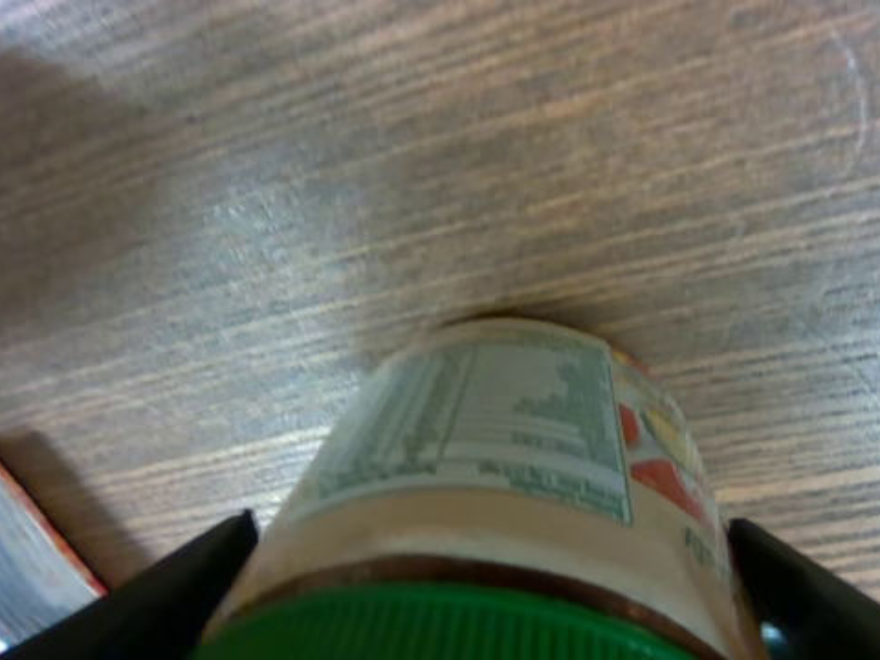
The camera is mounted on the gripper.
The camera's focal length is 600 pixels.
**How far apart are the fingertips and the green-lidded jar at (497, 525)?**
Something like 0.035 meters.

